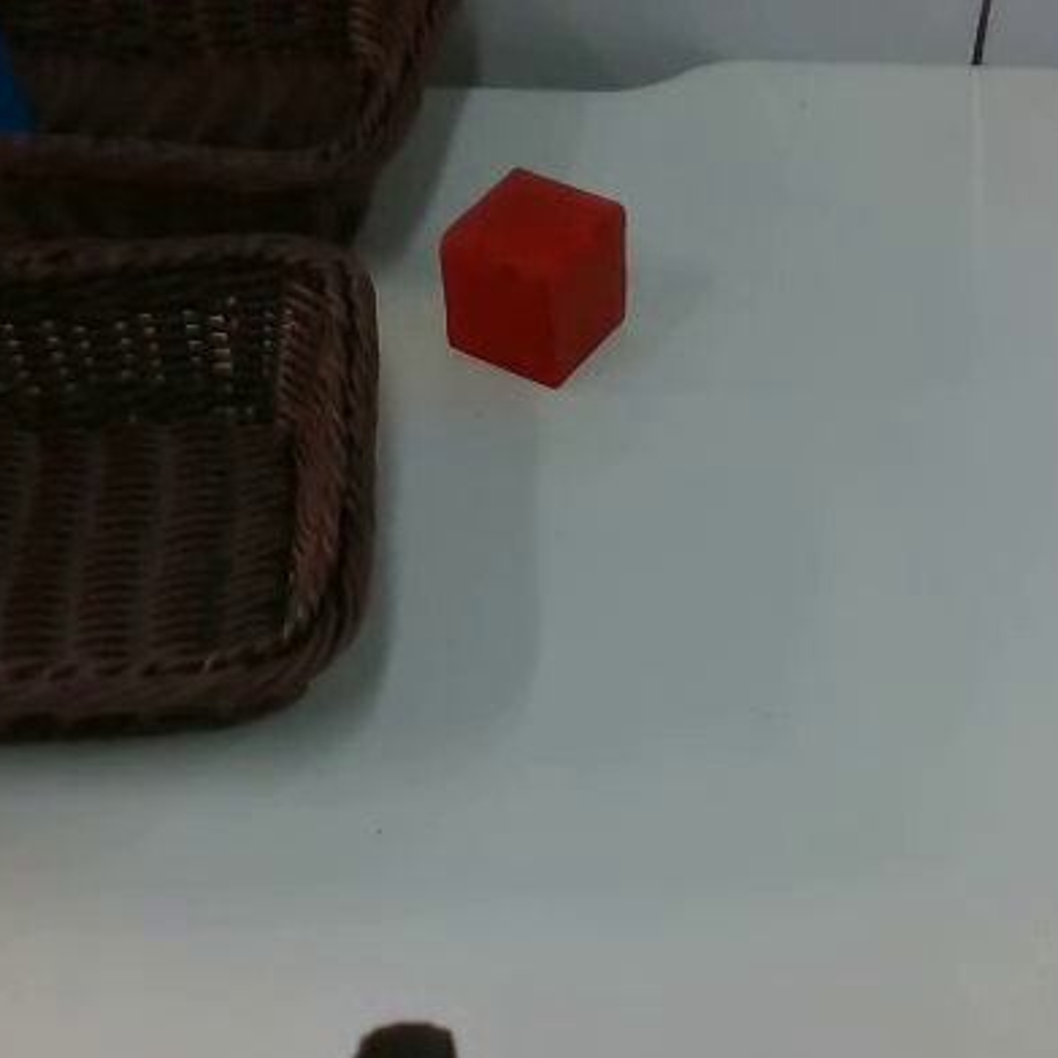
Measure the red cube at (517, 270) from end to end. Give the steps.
Real span ≈ 7.5 cm
Edges: (439, 243), (626, 309)
Span in the image = √((626 − 439)² + (309 − 243)²) = 198 px
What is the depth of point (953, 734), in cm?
48.4
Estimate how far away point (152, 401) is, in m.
0.570
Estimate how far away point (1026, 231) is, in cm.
64.0
